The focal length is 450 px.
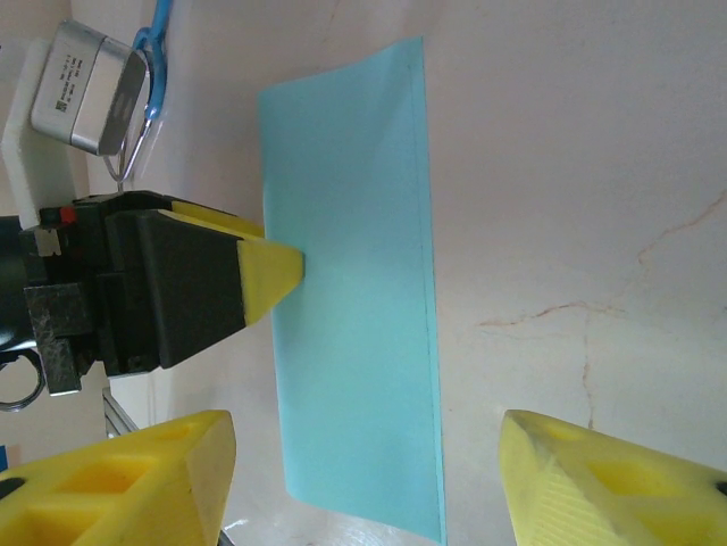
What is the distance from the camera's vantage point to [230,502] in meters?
0.34

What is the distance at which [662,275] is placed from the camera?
0.11 metres

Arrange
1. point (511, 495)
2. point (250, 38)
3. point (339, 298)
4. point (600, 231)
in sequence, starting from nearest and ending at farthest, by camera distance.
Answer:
point (511, 495) < point (600, 231) < point (339, 298) < point (250, 38)

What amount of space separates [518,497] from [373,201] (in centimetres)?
12.8

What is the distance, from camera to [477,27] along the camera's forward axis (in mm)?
142

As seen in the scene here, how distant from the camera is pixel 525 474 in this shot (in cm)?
8.1

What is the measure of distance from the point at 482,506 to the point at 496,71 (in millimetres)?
149

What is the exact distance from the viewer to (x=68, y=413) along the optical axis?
661 millimetres

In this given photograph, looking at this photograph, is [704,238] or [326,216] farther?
[326,216]

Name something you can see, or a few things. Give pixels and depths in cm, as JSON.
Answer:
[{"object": "paper", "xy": [352, 330], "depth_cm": 20.6}]

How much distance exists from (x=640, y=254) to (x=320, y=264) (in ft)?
0.46

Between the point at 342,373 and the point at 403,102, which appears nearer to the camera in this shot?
the point at 403,102

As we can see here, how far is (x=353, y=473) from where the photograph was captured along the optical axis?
217 millimetres

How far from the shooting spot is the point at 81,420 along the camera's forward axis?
0.67m

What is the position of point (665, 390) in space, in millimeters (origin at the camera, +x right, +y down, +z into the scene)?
(78, 30, 113)

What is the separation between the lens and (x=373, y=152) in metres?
0.18

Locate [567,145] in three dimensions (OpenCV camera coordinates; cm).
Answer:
(5.8, -3.6, 12.5)

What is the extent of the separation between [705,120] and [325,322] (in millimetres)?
166
